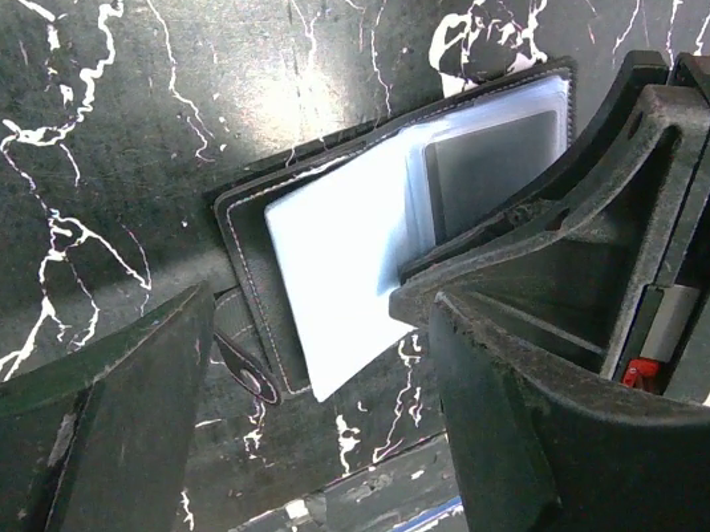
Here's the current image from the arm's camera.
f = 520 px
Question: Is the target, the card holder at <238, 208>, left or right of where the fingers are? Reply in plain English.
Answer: Relative to the gripper, the card holder at <238, 208> is on the left.

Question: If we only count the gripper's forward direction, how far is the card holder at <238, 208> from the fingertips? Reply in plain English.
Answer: The remaining forward travel before the fingers are even with the card holder at <238, 208> is 4.3 centimeters.

